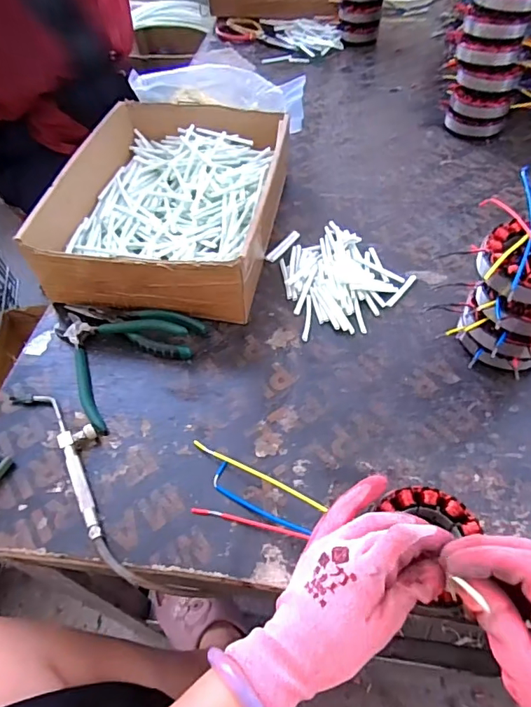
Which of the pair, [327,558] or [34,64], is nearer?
[327,558]

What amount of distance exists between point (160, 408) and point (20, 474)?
134 millimetres

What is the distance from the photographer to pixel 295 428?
444mm

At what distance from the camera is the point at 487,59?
0.67 metres

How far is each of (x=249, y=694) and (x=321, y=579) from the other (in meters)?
0.08

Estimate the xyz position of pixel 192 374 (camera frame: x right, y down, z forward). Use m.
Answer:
(-0.074, 0.022, 0.488)

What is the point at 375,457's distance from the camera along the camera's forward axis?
42.6cm

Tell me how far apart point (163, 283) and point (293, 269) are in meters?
0.16

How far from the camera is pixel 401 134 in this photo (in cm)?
77.2

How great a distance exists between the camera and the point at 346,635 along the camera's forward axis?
0.962ft

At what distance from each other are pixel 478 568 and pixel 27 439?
38.6 cm

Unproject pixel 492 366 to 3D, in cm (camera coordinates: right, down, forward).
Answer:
(22.8, 1.3, 47.9)

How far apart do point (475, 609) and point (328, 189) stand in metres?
0.55

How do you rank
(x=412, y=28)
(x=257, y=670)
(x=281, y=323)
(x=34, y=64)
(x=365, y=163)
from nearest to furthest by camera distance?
(x=257, y=670), (x=281, y=323), (x=365, y=163), (x=34, y=64), (x=412, y=28)

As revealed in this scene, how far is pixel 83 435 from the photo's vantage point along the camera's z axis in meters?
0.44

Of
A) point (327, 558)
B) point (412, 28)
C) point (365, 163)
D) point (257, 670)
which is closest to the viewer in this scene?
point (257, 670)

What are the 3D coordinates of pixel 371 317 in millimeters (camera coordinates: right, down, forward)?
(116, -40, 523)

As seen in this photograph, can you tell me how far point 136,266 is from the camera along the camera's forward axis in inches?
18.26

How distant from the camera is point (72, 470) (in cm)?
41.4

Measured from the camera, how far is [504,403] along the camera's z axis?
456 millimetres

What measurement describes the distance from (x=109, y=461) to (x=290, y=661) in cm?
22.6

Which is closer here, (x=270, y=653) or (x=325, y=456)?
(x=270, y=653)

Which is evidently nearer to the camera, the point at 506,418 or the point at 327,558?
the point at 327,558
